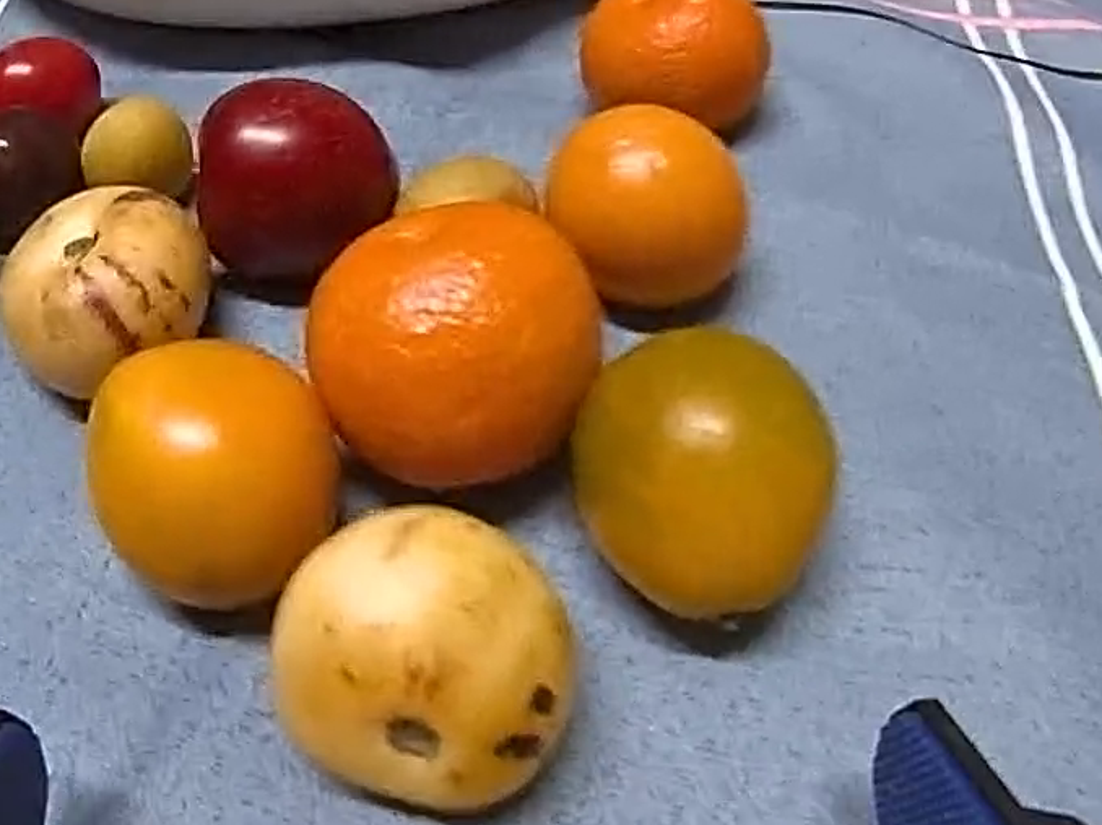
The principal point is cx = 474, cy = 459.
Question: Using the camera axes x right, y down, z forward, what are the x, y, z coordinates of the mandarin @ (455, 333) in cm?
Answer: (-0.1, -1.3, 13.7)

